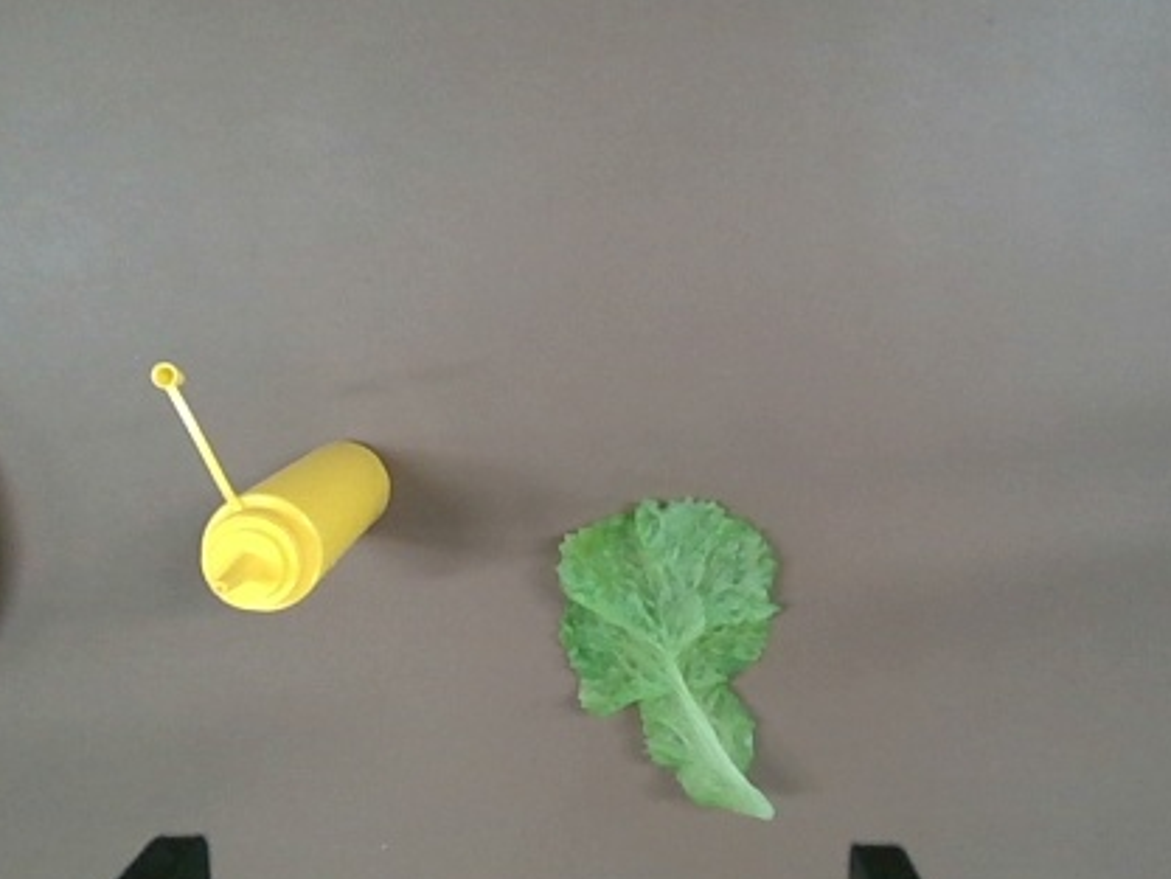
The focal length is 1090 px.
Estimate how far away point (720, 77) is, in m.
0.52
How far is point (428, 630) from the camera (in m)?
0.57
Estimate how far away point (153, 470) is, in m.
0.56
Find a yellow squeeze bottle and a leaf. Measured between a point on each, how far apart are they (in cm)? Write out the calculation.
Yellow squeeze bottle: pixel (282, 532), depth: about 41.2 cm
Leaf: pixel (669, 579), depth: about 54.8 cm
Offset in the image plane: about 15.7 cm
Depth offset = 54.8 - 41.2 = 13.6 cm
Total distance = sqrt(offset in the image plane^2 + depth offset^2) = sqrt(15.7^2 + 13.6^2) = 20.8 cm
